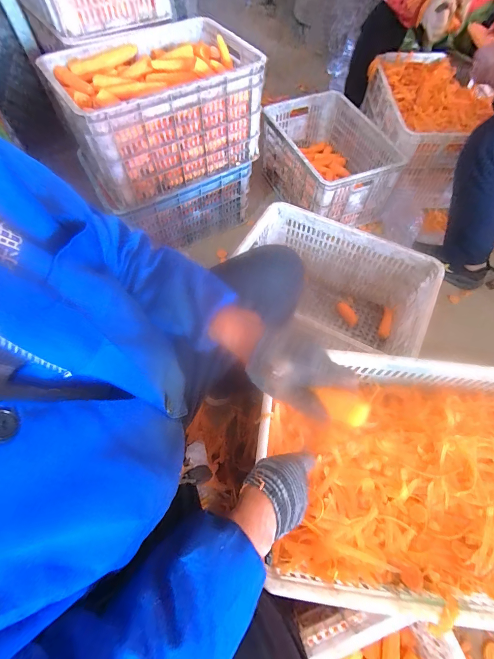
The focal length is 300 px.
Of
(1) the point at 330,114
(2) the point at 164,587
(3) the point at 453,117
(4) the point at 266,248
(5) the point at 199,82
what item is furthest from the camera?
(1) the point at 330,114

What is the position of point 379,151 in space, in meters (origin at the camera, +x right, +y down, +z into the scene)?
(0.518, -0.695, 1.167)

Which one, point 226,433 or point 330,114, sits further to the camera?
point 330,114

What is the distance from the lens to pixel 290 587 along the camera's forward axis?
47.6cm

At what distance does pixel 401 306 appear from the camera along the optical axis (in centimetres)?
101.0

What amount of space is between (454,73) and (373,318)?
1172mm

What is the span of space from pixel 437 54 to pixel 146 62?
4.127 feet

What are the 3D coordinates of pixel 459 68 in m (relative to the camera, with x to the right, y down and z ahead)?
(0.911, -1.116, 1.282)

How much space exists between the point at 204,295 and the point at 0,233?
212 millimetres

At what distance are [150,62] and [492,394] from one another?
4.253 ft

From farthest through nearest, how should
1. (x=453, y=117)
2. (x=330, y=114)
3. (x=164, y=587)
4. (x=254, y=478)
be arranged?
(x=330, y=114), (x=453, y=117), (x=254, y=478), (x=164, y=587)

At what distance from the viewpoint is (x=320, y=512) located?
0.558 m

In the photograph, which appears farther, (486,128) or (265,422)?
(486,128)

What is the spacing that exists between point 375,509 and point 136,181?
1.002 m

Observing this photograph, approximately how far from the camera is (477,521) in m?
0.558

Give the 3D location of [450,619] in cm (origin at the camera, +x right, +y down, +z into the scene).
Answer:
(31.0, 44.1, 45.6)

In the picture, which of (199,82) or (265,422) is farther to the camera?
(199,82)

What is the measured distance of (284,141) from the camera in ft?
3.748

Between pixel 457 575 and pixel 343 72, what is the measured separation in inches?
86.57

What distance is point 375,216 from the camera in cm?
125.2

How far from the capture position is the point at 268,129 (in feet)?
3.940

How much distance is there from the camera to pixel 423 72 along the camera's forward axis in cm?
130.3

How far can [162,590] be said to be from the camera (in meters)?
0.294
